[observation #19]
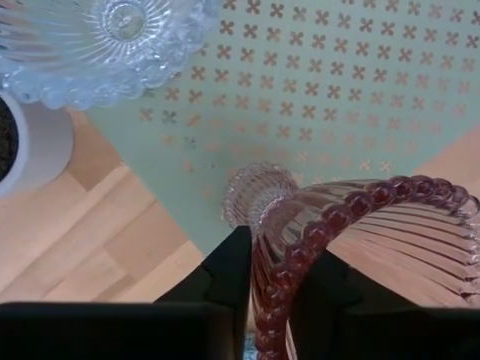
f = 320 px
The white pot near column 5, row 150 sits 21.6 centimeters from the camera.
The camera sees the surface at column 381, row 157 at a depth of 17.0 centimeters.
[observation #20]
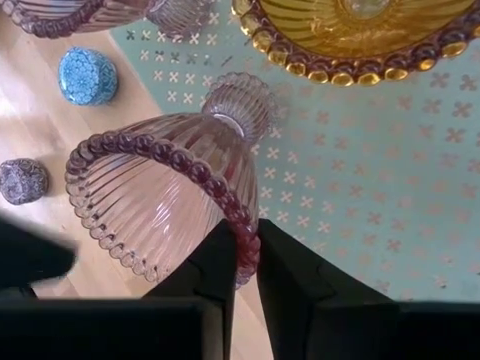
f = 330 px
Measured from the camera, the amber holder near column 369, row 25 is 7.9 centimeters away.
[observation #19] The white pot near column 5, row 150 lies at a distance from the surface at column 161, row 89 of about 13.8 centimeters.
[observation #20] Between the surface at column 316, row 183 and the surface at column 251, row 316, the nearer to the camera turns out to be the surface at column 316, row 183.
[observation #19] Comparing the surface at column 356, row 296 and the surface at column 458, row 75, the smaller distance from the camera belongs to the surface at column 356, row 296.
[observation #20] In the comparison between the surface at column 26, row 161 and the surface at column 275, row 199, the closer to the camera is the surface at column 275, row 199.
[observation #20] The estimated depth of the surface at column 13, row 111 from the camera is 44.0 centimeters.
